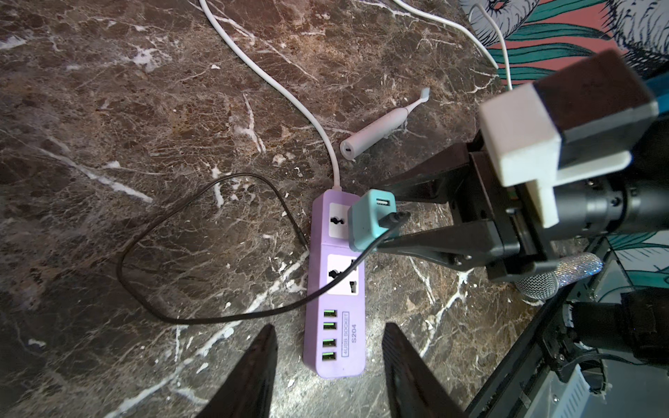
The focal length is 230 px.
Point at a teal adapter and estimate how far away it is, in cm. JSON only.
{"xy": [375, 205], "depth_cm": 18.4}
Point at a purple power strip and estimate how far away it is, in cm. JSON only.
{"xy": [335, 314], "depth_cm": 21.1}
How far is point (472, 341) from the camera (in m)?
0.305
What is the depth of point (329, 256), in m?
0.222
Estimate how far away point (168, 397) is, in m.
0.173
